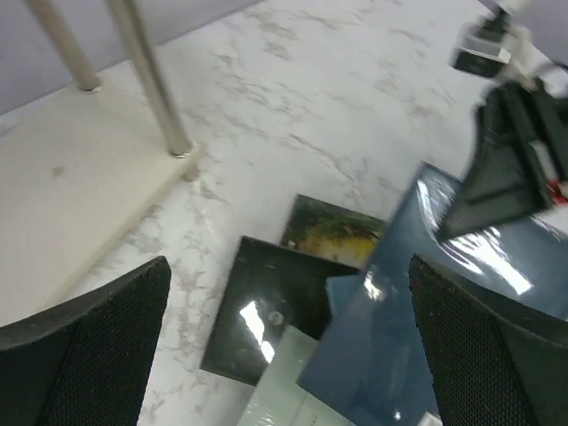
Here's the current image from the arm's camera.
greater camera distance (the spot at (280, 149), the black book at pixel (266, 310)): the spot at (280, 149)
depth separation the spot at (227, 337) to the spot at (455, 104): 16.7 centimetres
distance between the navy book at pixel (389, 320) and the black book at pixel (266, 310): 15.7 centimetres
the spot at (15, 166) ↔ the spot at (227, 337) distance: 32.0 centimetres
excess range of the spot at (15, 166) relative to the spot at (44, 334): 39.2 centimetres
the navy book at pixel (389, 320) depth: 32.0 centimetres
